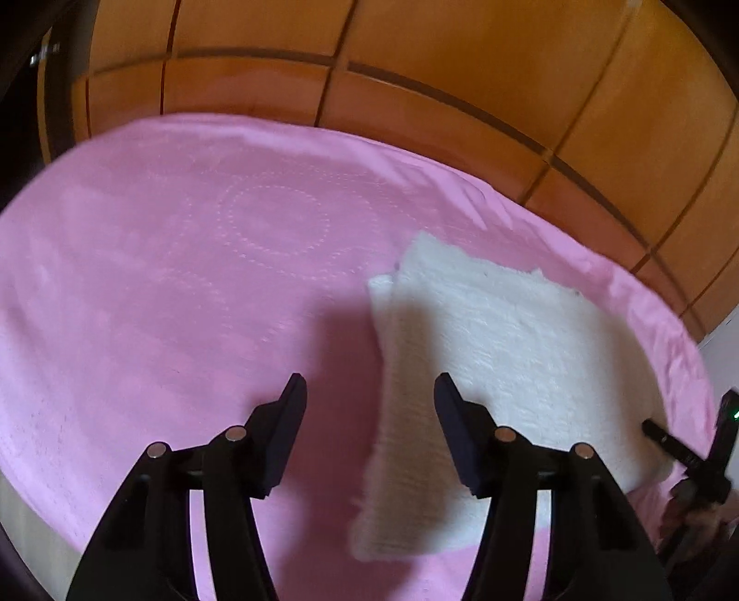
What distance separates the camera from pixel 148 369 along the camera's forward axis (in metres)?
0.14

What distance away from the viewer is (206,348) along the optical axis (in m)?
0.17

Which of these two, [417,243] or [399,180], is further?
[399,180]

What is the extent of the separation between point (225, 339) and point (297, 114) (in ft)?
1.44

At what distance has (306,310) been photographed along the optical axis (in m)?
0.21

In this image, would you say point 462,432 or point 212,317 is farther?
point 212,317

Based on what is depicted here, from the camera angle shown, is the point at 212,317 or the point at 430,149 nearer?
the point at 212,317

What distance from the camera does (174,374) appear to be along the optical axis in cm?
14.9

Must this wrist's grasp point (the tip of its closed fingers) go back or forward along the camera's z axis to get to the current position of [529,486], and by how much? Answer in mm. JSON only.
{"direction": "back", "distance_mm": 77}

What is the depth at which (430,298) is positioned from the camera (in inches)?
9.13

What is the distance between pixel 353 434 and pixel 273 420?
93 millimetres

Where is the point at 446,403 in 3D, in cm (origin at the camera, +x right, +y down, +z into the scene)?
(3.1, 3.6, 10.2)

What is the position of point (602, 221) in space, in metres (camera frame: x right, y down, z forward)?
(0.492, -0.186, 0.418)

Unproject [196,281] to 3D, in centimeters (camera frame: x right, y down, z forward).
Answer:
(-13.1, -2.3, 19.2)

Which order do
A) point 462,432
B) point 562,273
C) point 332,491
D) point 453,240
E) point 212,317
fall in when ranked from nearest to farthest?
point 462,432, point 332,491, point 212,317, point 453,240, point 562,273

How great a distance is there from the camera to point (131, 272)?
0.574 feet

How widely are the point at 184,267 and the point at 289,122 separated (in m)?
0.38

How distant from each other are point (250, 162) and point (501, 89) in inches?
15.67

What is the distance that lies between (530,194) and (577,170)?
11.4 cm

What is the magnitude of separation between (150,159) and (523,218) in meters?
0.61

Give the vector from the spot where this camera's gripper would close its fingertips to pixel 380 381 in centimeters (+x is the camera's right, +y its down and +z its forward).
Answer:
(1.0, 1.4, 6.2)

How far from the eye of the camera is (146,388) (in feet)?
0.45

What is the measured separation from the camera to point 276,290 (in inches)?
8.31

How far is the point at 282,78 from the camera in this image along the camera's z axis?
355 millimetres

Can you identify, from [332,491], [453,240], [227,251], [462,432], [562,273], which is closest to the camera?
[462,432]

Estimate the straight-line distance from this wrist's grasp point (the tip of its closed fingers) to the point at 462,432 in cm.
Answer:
5.7

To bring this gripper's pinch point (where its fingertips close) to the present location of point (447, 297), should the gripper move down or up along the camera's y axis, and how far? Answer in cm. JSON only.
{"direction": "up", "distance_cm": 4.6}
